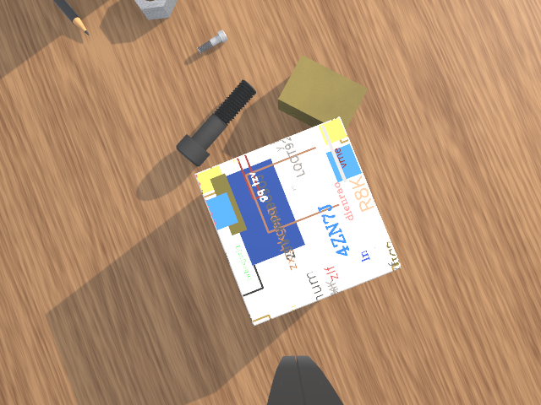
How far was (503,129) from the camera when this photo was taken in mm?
306

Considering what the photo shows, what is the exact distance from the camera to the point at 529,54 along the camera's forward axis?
0.308m

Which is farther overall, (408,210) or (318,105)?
(408,210)

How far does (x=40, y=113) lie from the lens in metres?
0.314

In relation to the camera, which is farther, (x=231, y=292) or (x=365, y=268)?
(x=231, y=292)

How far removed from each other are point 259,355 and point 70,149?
23.6cm

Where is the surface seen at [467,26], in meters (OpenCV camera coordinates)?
(0.166, -0.149, 0.310)

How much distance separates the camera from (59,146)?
31.3cm

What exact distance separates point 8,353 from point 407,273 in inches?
13.37

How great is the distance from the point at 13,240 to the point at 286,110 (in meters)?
0.255

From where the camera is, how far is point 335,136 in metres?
0.234

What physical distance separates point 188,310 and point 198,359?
41 mm

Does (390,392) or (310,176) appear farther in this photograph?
(390,392)

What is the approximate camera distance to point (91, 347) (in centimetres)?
30.6

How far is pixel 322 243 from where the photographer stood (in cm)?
23.1

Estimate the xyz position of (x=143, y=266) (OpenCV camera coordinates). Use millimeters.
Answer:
(-107, 54, 308)

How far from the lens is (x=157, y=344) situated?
1.002 ft
